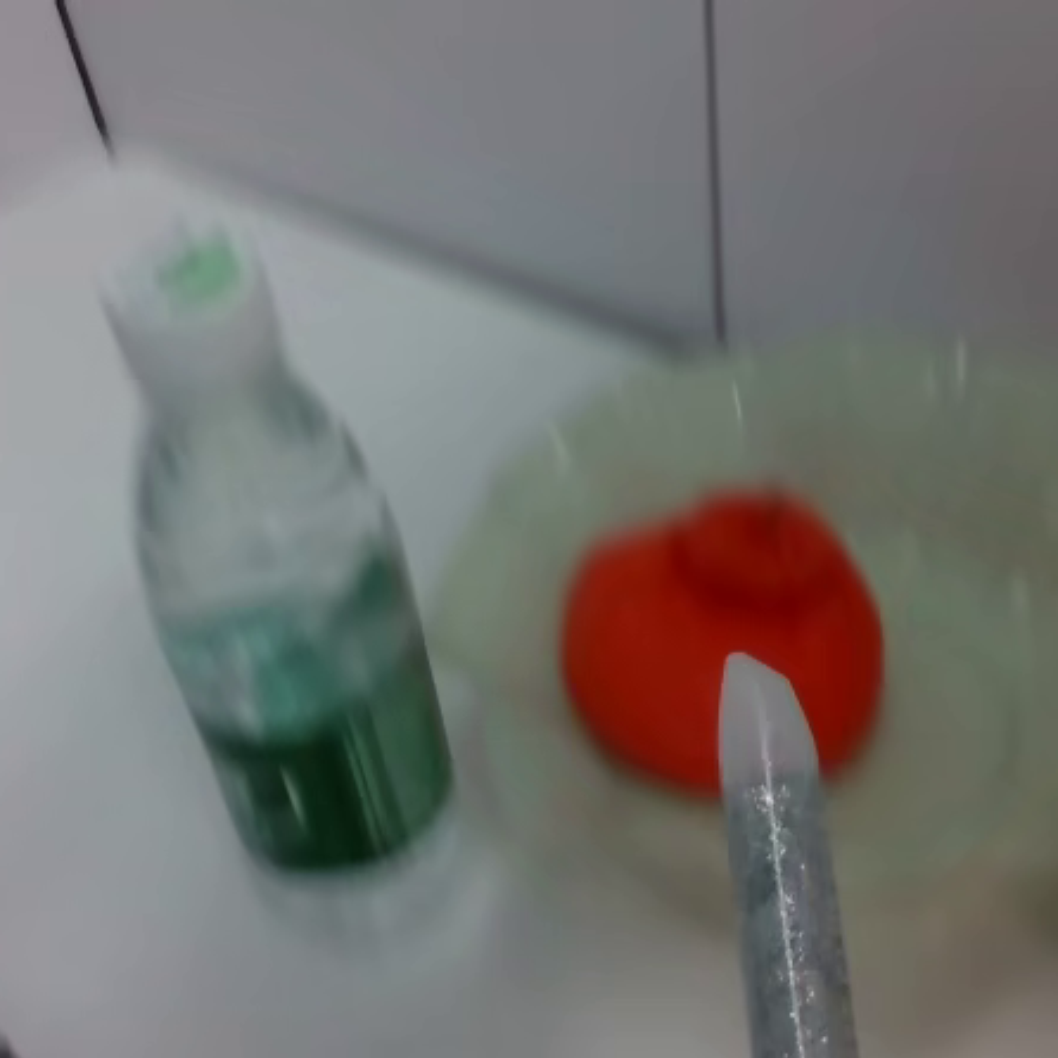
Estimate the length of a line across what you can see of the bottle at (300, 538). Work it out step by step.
Real size ~ 5.5 cm
Edge pixels: (146, 585), (386, 512)
Size in the image = sqrt((386 - 146)**2 + (585 - 512)**2) = 251 px
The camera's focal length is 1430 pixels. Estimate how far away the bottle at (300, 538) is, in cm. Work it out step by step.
Depth = focal length * real size / size in the image = 1430 * 5.5 / 251 = 31.3 cm
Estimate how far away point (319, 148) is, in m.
0.65
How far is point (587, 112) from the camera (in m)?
0.52
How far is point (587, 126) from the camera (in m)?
0.53
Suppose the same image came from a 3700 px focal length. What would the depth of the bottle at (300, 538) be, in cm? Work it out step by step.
Depth = focal length * real size / size in the image = 3700 * 5.5 / 251 = 81.1 cm
